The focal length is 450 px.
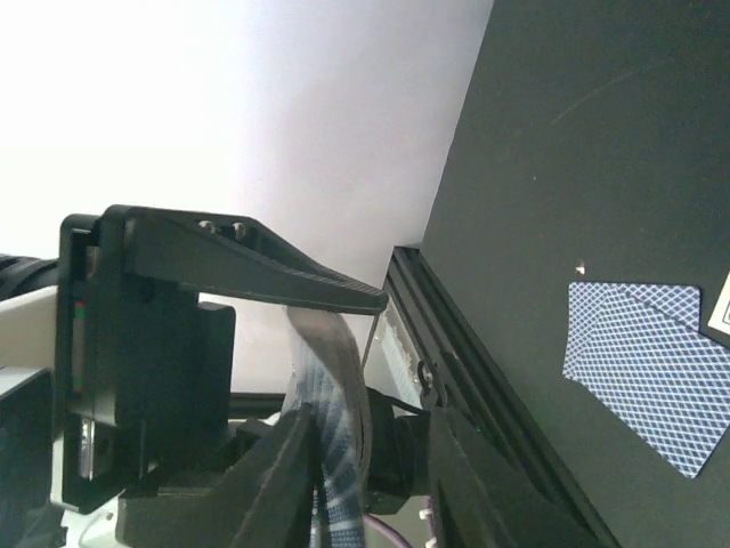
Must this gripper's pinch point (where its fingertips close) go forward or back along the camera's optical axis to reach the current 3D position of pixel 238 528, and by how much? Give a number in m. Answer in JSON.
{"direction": "back", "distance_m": 0.044}

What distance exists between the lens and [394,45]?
49.6cm

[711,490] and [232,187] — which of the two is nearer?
[711,490]

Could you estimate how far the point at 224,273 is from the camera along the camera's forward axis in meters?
0.13

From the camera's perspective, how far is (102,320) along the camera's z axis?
0.447ft

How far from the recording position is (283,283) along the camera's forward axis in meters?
0.13

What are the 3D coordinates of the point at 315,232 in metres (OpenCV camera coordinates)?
(-0.060, -0.057, 0.596)

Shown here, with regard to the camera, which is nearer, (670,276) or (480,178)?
(670,276)

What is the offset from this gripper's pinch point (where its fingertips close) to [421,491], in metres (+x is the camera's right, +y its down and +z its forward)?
(0.043, 0.129, 0.239)

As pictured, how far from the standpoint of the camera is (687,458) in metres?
0.21

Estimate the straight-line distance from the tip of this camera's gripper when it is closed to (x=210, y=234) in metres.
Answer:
0.08

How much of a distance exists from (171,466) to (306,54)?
44.9 cm

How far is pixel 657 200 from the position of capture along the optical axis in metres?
0.24

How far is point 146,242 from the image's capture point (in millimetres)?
132

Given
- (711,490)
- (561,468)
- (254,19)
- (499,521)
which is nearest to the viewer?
(499,521)

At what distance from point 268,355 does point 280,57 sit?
409 millimetres

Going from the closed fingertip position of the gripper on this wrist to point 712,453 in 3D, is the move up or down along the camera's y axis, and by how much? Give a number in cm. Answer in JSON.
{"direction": "down", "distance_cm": 4.7}

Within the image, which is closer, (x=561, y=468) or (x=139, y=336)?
(x=139, y=336)

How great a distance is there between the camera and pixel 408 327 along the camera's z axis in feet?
1.79

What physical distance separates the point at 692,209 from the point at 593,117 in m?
0.10

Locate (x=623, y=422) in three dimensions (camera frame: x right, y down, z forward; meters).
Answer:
(0.145, 0.081, 0.244)

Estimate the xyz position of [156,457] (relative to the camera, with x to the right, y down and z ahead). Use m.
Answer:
(-0.073, 0.065, 0.159)

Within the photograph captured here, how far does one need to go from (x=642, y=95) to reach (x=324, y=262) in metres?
0.43

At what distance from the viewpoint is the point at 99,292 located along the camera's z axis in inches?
5.35

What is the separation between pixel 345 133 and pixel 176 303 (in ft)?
1.39

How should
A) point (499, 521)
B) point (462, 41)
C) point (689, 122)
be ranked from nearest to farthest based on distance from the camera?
1. point (499, 521)
2. point (689, 122)
3. point (462, 41)

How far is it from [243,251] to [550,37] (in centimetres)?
32.2
